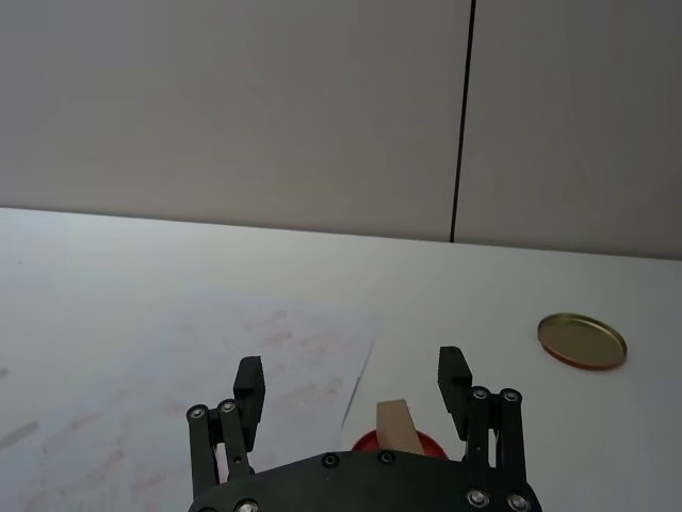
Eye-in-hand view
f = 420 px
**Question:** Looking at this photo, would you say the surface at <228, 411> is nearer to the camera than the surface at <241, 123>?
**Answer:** Yes

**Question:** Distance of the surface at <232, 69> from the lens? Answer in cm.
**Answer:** 47.0

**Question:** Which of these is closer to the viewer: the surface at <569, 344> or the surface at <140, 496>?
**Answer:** surface at <140, 496>

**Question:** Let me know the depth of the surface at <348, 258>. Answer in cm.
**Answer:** 48.1

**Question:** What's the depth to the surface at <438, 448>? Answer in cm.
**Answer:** 27.0

